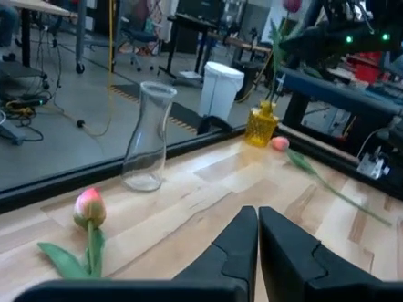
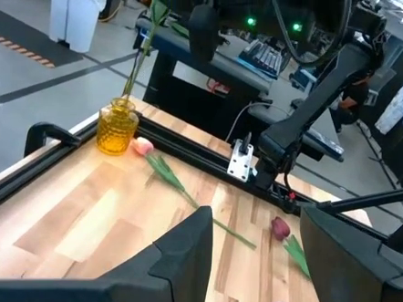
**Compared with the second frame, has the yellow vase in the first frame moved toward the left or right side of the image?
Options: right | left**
right

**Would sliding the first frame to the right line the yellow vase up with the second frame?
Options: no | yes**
no

